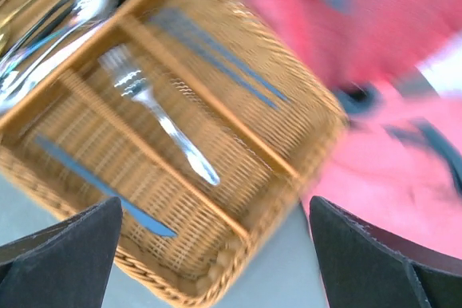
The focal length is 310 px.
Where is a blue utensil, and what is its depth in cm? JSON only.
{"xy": [156, 227], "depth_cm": 36.2}
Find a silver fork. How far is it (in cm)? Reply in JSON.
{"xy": [133, 85], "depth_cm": 36.5}
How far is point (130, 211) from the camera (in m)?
0.36
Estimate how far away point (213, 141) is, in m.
0.39
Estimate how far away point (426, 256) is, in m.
0.08
